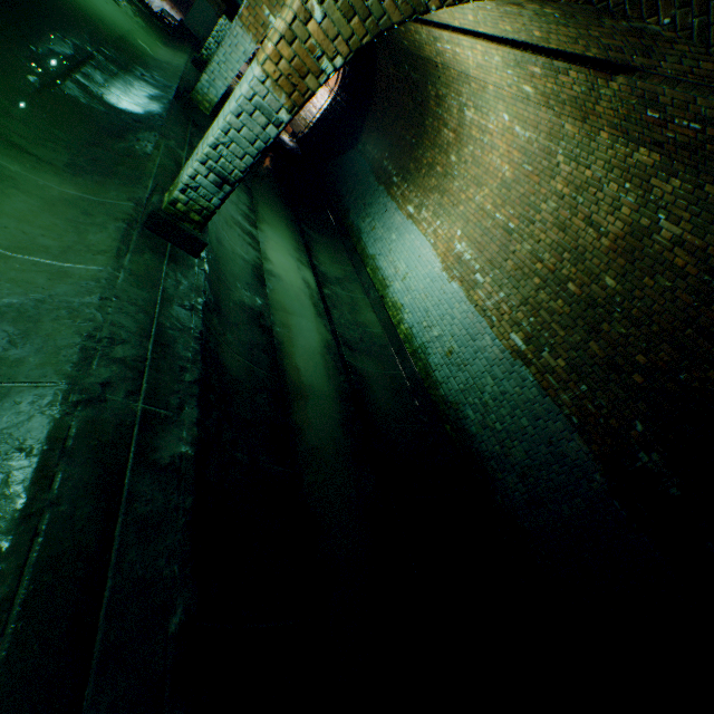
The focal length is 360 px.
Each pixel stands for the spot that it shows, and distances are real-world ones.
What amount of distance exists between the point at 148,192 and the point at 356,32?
9.21ft

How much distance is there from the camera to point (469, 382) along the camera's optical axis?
245 inches

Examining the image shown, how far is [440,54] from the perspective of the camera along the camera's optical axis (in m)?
6.94

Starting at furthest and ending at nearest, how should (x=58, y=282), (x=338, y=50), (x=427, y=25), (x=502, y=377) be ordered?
(x=427, y=25)
(x=502, y=377)
(x=338, y=50)
(x=58, y=282)

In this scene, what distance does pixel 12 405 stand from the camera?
1.95 meters

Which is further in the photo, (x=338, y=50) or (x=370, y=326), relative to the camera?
(x=370, y=326)

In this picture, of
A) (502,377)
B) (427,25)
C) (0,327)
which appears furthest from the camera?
(427,25)

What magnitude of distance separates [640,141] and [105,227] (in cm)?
550

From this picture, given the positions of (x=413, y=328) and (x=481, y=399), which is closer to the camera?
(x=481, y=399)

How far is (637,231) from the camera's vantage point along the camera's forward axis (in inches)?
176

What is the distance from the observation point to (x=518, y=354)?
582 centimetres

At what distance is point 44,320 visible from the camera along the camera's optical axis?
241 cm

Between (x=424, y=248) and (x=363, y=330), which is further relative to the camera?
(x=424, y=248)

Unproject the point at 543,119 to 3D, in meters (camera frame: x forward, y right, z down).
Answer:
(5.35, 2.80, -3.55)

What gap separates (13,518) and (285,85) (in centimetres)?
365

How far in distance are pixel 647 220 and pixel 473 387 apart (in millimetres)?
3216

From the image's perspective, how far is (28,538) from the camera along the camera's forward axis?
1592 millimetres

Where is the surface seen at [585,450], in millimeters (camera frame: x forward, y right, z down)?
(4715, 3013, 1230)

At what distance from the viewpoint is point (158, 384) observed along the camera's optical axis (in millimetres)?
2617

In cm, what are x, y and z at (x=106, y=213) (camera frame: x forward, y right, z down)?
(352, -247, -141)

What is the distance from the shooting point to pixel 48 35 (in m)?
5.82

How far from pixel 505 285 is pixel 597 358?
2074 mm

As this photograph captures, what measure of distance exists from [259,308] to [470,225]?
4.89m
